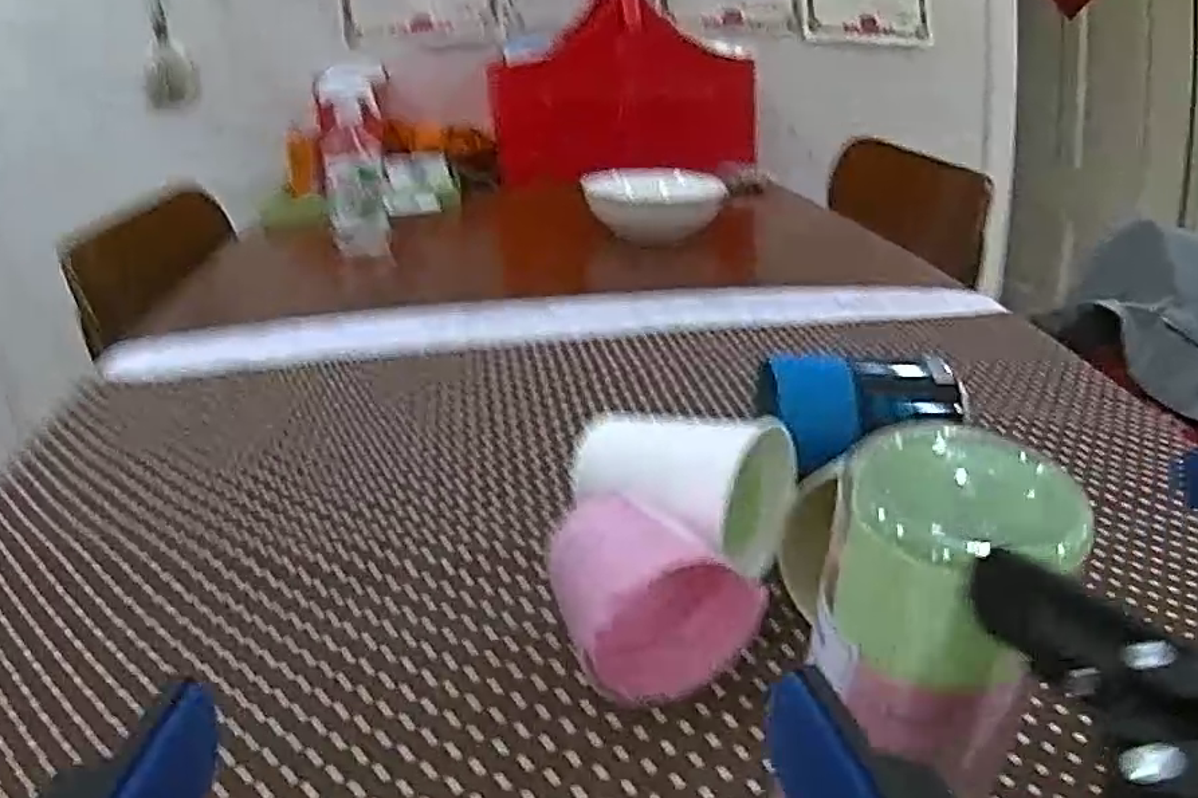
1. Which has the larger depth value, the pink cup or the red bag @ 627,90?
red bag
2. I need the width of the pink cup. (Unit: centimetres) Number only.
8.3
3. Tell me the distance from the viewpoint to the white bowl. (Unit: centimetres) Number only.
85.5
